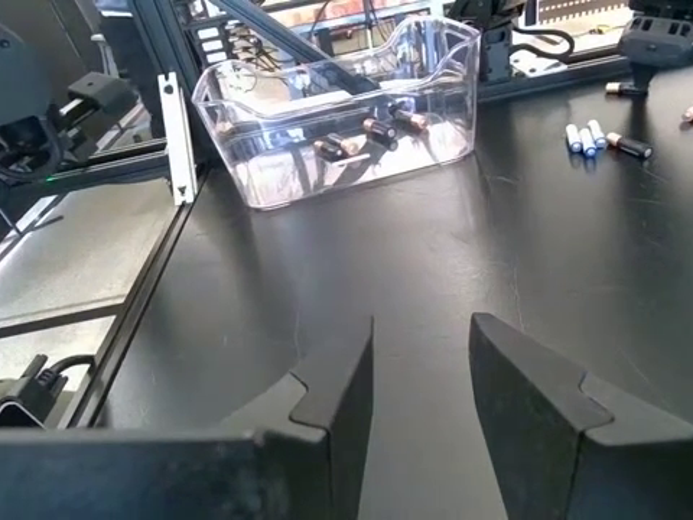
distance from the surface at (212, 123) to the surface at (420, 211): 18.4 cm
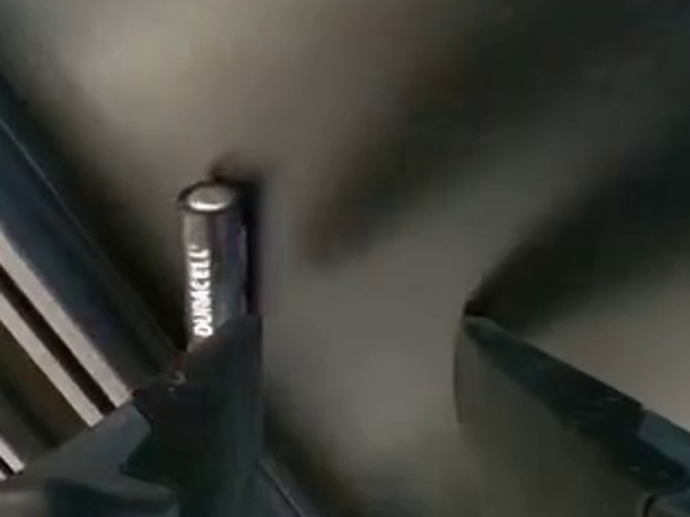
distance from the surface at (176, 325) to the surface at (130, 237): 2.1 cm
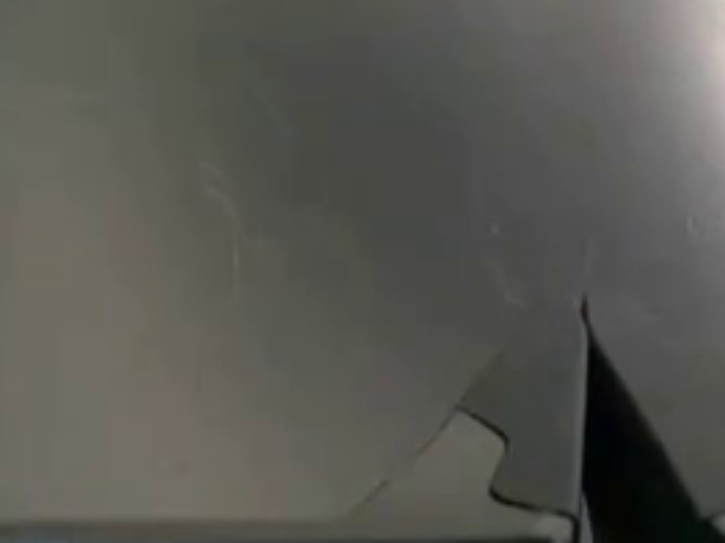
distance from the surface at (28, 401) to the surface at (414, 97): 15.0 cm
